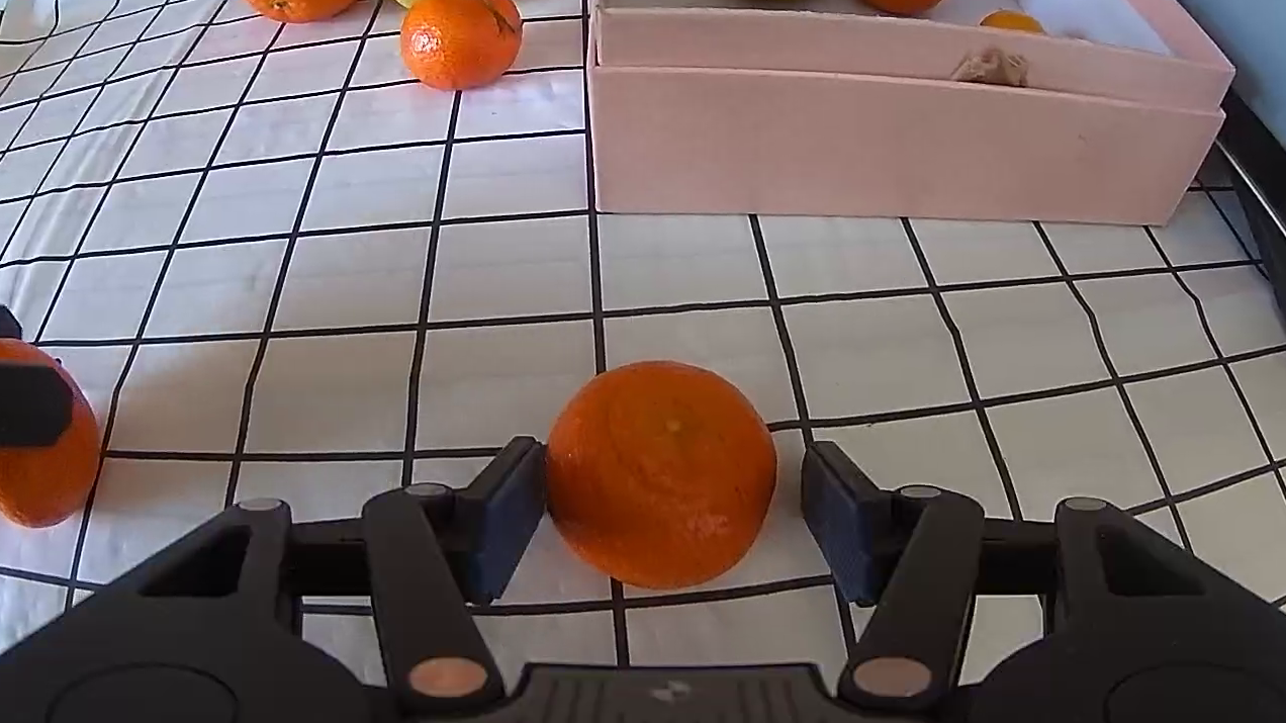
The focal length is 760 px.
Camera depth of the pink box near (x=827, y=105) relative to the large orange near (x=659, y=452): farther.
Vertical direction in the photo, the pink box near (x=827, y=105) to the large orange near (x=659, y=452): down.
